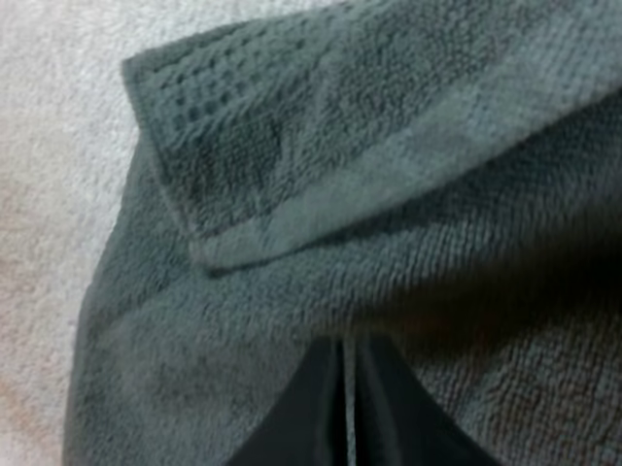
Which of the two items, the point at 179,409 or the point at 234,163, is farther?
the point at 179,409

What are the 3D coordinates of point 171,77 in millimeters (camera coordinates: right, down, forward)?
(-46, -52, 187)

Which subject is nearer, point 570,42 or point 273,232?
point 570,42

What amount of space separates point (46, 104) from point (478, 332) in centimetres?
20.9

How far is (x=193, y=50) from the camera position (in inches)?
7.35

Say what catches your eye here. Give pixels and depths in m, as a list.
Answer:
- cloth (321, 175): 0.165 m

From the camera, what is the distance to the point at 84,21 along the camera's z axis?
0.242 metres

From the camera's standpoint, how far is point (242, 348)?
0.182 metres

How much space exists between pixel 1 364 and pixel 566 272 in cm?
26.1

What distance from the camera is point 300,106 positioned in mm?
169

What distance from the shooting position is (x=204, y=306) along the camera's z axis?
7.61 inches

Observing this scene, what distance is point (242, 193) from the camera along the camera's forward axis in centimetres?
18.2

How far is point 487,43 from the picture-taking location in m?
0.141

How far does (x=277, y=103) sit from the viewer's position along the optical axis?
17.2 cm

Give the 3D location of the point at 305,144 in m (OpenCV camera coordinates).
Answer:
(-0.004, -0.028, 0.168)

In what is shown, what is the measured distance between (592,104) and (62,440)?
0.790 feet

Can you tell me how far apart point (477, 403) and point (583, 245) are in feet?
0.156

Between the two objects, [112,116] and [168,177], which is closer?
[168,177]
